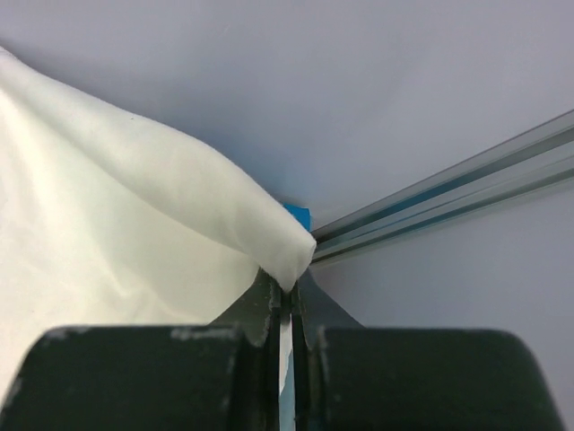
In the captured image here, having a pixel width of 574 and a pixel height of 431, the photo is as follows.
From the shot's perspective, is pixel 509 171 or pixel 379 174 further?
pixel 379 174

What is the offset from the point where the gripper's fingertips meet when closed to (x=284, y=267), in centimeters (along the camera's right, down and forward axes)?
(0.0, -0.2, -1.9)

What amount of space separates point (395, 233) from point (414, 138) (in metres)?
0.100

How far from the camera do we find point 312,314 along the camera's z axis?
3.41 inches

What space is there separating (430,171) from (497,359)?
24.7 cm

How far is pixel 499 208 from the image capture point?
237 mm

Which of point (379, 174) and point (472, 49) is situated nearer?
point (472, 49)

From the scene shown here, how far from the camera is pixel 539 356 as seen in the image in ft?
0.630

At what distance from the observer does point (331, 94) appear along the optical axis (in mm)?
206

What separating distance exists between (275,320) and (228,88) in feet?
0.560

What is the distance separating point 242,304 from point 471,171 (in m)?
0.208

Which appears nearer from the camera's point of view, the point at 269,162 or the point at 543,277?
the point at 543,277

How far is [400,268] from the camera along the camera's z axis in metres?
0.304

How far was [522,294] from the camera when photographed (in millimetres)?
209

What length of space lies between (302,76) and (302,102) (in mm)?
21

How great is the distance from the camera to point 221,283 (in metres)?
0.167

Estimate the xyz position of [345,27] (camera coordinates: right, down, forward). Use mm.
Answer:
(26, -91, 165)

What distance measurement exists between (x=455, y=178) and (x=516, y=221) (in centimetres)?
4.9

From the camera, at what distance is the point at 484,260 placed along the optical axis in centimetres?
23.7

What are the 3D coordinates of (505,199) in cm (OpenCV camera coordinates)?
(14.4, -1.3, 23.3)

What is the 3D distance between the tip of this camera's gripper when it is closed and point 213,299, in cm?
4.7

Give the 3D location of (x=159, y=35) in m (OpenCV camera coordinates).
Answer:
(-0.071, -0.099, 0.187)

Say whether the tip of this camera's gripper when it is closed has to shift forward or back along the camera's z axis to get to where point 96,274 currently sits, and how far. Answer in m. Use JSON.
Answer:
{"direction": "forward", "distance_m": 0.044}

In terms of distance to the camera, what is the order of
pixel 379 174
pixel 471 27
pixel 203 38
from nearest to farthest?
pixel 471 27 < pixel 203 38 < pixel 379 174

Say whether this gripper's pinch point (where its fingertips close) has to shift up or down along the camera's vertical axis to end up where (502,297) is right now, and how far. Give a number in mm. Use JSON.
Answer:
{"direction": "down", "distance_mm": 30}

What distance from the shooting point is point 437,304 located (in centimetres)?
26.0

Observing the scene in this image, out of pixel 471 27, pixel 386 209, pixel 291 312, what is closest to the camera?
pixel 291 312
